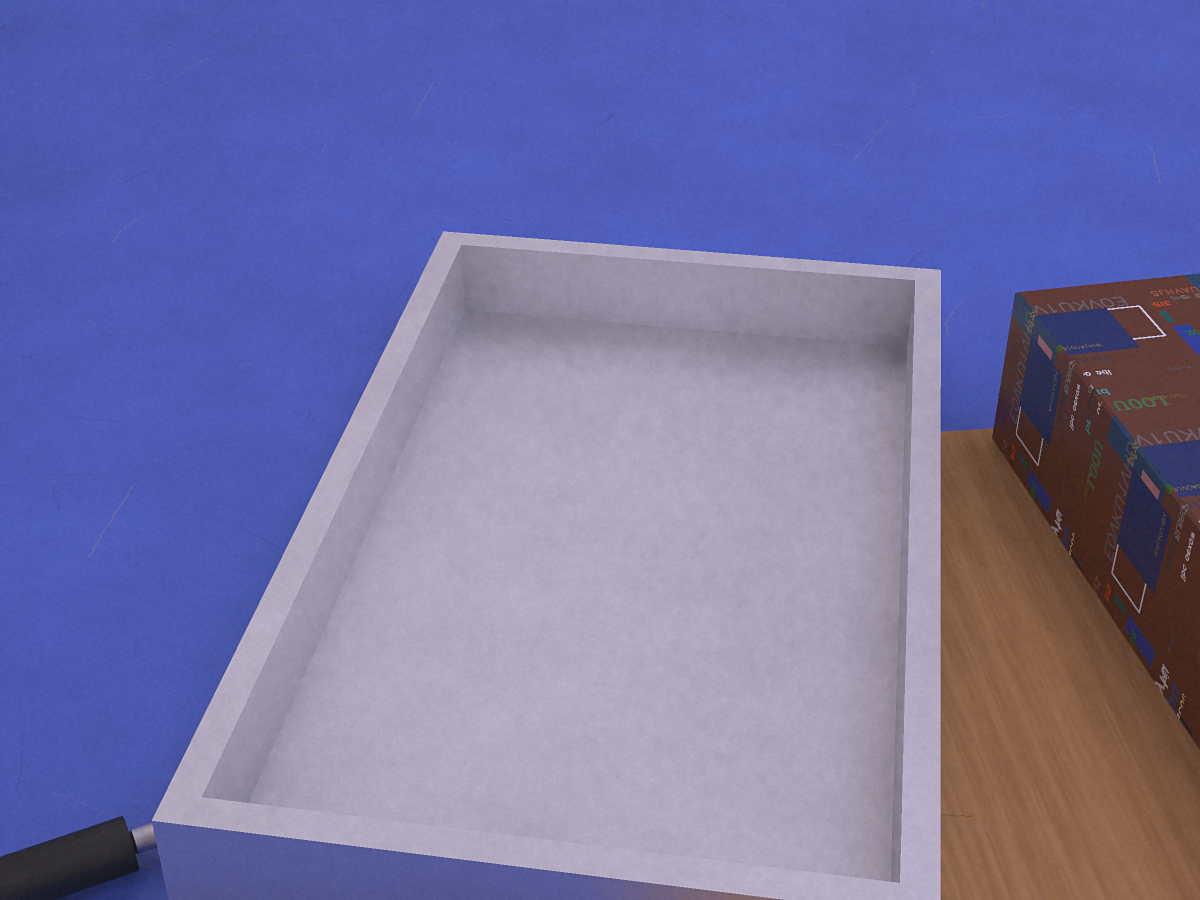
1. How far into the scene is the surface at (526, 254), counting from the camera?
~55.2 centimeters.
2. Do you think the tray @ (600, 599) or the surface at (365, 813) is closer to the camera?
The surface at (365, 813).
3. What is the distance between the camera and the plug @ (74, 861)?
~36.8 centimeters.
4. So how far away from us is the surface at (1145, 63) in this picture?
~74.5 centimeters.
